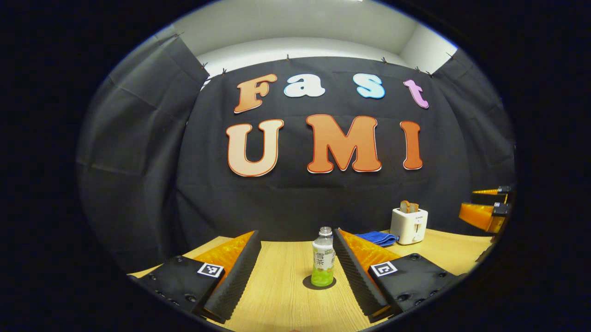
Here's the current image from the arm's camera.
Q1. What's the depth of the point at (232, 256) in this frame in m? Use a full sentence.
A1. The distance between the lens and the point at (232, 256) is 0.091 m.

Q2. Which one is deeper in the image, the folded blue towel at pixel (380, 238) or the point at (260, 130)? Use a full sentence.
A2. For the point at (260, 130) versus the folded blue towel at pixel (380, 238), the deeper object is the point at (260, 130).

Q3. Give me the range from the camera to the white toaster at pixel (409, 224). (in m) Use a full sentence.
A3. The estimated depth of the white toaster at pixel (409, 224) from the camera is 0.415 m.

